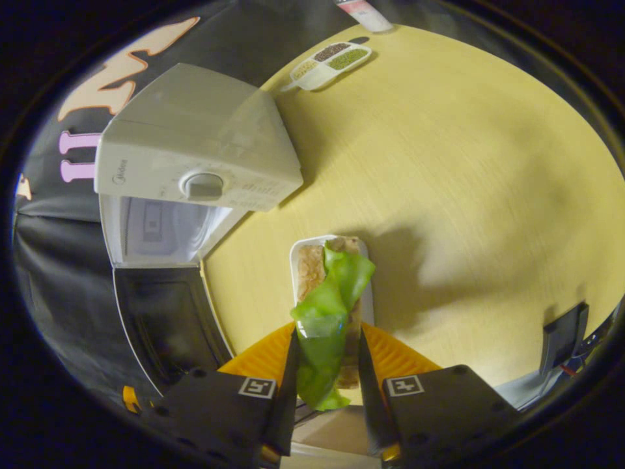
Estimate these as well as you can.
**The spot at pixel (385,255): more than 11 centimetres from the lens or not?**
Yes.

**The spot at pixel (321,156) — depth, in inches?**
~10.2 inches.

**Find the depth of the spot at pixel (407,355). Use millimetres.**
~82 millimetres.

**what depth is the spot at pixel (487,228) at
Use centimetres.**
~13.2 centimetres.

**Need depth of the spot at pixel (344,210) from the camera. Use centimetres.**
~23.2 centimetres.

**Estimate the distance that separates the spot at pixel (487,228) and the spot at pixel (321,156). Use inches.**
~8.5 inches.

